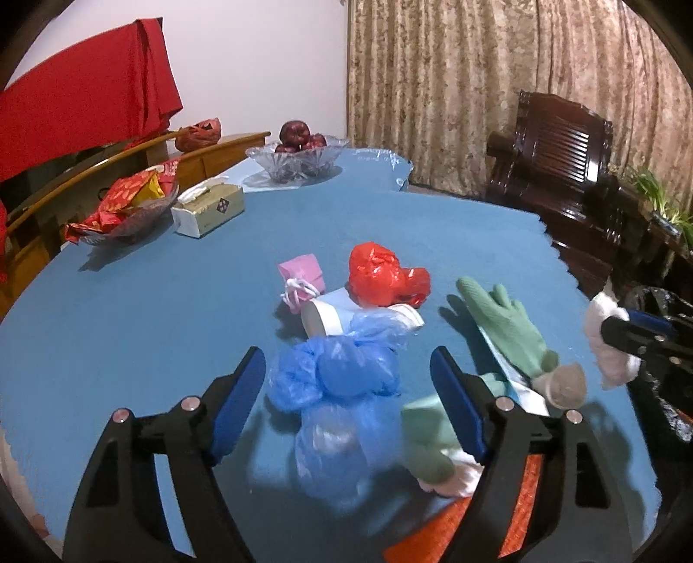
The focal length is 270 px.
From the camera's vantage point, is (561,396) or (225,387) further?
(561,396)

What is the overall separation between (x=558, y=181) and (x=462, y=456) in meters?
1.847

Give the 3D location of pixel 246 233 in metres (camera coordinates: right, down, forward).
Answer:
(-0.165, -0.082, 0.400)

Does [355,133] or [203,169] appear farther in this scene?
[355,133]

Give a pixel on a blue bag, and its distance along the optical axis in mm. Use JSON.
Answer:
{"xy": [333, 382], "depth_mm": 128}

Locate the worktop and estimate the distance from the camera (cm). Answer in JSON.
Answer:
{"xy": [173, 324], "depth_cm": 24.4}

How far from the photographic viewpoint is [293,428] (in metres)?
0.165

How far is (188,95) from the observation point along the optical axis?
1056mm

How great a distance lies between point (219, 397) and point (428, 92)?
2.360 metres

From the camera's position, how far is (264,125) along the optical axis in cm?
161.5

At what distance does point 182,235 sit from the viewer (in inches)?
16.46

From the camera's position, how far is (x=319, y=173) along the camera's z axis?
0.610 meters

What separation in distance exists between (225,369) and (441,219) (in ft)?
1.230

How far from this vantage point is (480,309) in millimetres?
207

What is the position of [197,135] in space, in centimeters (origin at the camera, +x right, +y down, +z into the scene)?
(-74.8, -73.5, 100.5)

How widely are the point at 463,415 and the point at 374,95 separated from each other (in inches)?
101.09

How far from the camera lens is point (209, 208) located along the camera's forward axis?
1.287ft

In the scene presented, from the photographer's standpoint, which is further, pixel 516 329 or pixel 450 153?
pixel 450 153

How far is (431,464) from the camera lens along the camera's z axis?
0.103 metres
